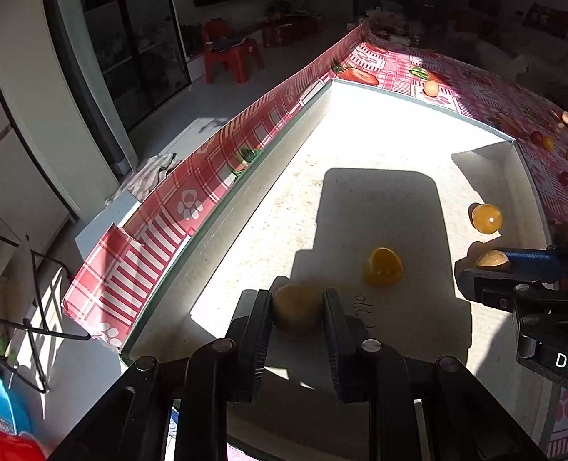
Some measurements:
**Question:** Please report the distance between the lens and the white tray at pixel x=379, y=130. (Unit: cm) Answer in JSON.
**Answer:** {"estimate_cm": 22.3}

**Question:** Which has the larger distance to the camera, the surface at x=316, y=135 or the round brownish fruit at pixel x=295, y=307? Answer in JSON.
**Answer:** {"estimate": "surface at x=316, y=135"}

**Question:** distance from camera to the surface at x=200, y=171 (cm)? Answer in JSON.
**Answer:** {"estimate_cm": 14.8}

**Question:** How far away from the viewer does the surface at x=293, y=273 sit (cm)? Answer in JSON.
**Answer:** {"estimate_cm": 14.1}

